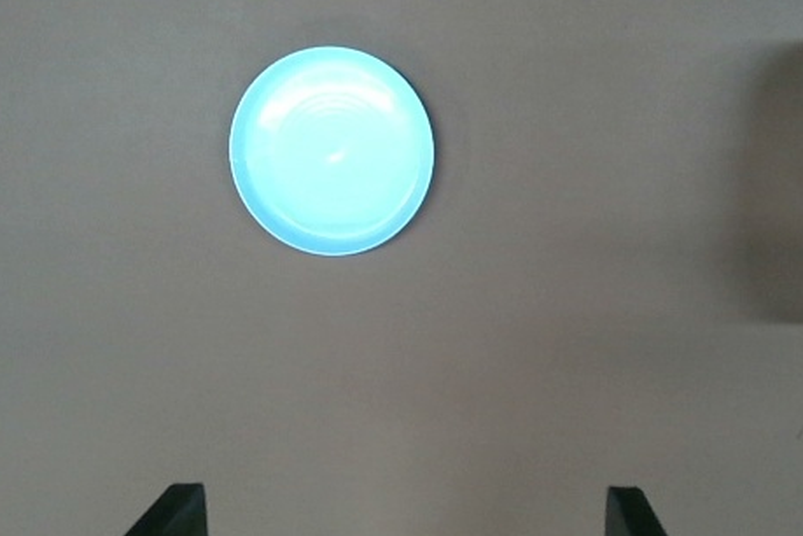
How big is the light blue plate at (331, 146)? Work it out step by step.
Physical size ≈ 18.5 cm
Opposite edges: (331, 48), (331, 254)
Apparent size = 254 - 48 = 206 px
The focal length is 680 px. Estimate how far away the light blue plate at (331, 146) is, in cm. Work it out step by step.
Distance = focal length × physical size / apparent size = 680 × 18.5 / 206 = 61.1 cm
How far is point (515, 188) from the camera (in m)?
0.627
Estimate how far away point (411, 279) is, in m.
0.644
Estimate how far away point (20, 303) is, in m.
0.661
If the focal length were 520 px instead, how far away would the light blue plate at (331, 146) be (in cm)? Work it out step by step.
Distance = focal length × physical size / apparent size = 520 × 18.5 / 206 = 46.7 cm
